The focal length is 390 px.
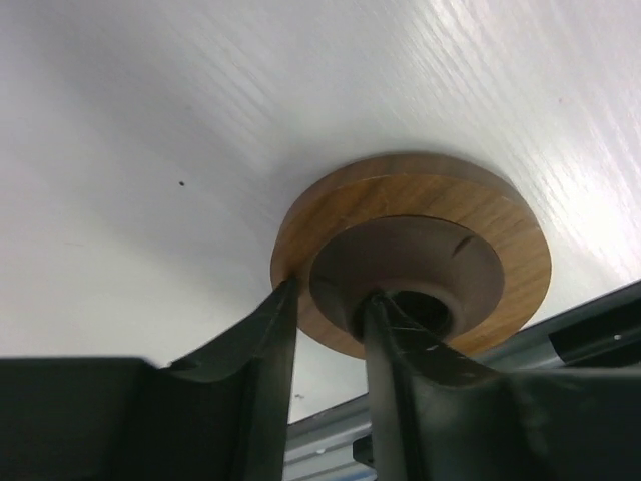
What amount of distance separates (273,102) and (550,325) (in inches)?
6.21

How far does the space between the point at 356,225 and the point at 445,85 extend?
48 millimetres

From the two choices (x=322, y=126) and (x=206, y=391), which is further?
(x=322, y=126)

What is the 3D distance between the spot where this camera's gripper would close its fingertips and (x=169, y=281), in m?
0.069

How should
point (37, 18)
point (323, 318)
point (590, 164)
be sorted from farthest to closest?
1. point (323, 318)
2. point (590, 164)
3. point (37, 18)

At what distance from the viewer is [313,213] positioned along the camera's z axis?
0.124m

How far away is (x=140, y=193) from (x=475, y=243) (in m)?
0.114

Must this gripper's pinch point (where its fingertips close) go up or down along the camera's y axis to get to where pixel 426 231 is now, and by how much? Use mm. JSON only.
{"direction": "up", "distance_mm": 22}

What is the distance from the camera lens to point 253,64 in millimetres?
105

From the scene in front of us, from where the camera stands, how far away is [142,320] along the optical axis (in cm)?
18.4

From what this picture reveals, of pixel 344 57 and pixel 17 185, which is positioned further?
pixel 17 185

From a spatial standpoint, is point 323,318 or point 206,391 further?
point 323,318

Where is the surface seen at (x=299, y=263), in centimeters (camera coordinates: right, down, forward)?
(-0.9, 0.8, 13.9)

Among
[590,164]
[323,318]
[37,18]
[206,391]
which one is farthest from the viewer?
[323,318]

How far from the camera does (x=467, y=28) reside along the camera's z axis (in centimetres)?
9.8

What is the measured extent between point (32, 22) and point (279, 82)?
65 millimetres

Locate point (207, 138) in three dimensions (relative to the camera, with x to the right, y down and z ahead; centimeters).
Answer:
(-3.6, -3.2, 12.0)

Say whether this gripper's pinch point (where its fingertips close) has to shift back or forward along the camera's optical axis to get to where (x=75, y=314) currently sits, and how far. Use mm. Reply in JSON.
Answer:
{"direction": "forward", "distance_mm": 33}

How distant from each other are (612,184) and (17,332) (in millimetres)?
265

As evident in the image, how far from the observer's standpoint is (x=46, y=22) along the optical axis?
0.328ft

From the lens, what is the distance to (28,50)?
0.105 metres

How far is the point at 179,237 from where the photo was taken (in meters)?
0.148

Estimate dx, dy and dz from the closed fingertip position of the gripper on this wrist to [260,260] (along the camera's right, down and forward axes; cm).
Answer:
(-2.6, -1.2, 0.5)

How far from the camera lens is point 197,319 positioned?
182 mm

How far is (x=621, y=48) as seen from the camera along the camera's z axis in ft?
0.326

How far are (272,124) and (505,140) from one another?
70mm

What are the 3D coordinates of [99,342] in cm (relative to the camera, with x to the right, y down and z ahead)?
(-11.5, 5.1, 19.7)
